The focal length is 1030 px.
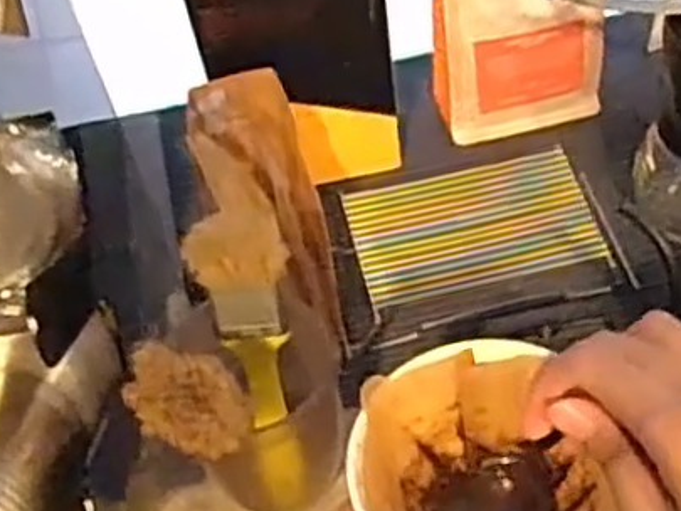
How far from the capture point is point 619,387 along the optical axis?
33.3 centimetres

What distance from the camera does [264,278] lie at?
51.9 centimetres

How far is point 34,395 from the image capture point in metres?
0.50

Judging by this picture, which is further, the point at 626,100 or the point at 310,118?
the point at 626,100

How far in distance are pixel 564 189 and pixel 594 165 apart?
81mm

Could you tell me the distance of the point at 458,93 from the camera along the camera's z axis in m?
0.73

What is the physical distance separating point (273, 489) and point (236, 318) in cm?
11.7

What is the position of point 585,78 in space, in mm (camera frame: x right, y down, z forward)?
(176, -125, 727)

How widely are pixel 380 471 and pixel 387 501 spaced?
0.01 m

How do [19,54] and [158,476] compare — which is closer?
[158,476]

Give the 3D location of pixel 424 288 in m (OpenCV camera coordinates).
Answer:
(0.057, 0.022, 0.670)

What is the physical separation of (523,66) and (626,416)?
0.43m

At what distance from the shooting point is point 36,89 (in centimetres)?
75.2

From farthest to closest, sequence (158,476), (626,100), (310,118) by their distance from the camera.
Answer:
(626,100)
(310,118)
(158,476)

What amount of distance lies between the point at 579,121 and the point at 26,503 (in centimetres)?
45.9

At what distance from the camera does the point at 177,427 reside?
0.44 meters

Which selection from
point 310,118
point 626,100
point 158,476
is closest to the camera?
point 158,476

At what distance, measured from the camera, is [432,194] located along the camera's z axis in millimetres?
700

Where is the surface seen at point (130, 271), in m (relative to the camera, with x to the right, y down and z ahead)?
(-0.149, 0.014, 0.769)

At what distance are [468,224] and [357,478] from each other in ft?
1.01

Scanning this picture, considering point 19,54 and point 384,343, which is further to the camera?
point 19,54

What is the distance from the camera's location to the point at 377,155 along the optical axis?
72.2cm

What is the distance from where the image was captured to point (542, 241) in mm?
655
